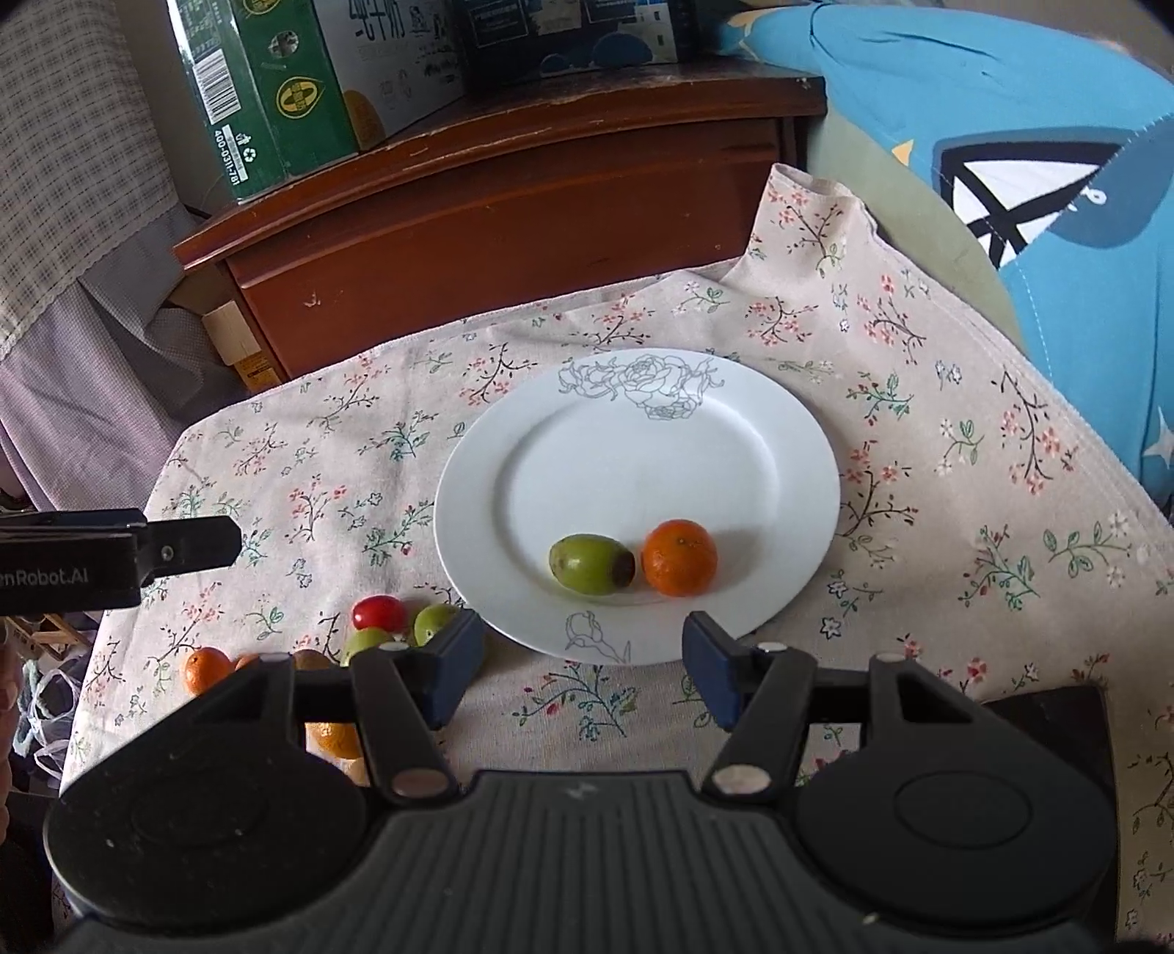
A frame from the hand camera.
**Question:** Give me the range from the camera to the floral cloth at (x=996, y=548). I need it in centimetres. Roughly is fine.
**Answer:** around 20 cm

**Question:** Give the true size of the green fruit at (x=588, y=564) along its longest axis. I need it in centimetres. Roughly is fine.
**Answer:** around 4 cm

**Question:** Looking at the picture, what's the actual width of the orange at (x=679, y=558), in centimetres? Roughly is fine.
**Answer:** around 3 cm

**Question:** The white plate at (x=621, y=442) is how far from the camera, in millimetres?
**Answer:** around 300 mm

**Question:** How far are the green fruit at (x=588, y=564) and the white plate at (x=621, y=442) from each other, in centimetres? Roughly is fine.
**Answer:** around 10 cm

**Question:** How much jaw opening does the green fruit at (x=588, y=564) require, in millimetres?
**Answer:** around 25 mm

